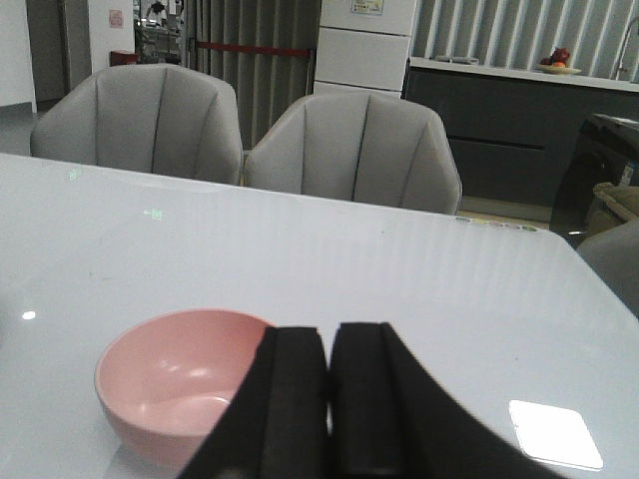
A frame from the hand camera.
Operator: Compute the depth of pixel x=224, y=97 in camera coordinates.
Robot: 117.9cm.
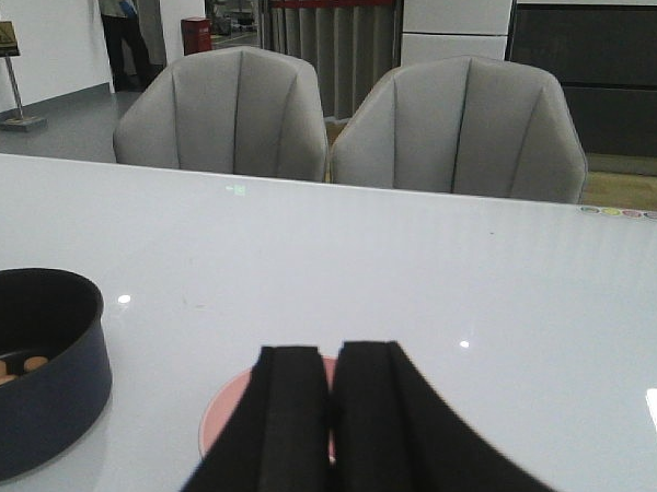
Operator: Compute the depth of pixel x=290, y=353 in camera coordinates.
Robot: 10.7cm.
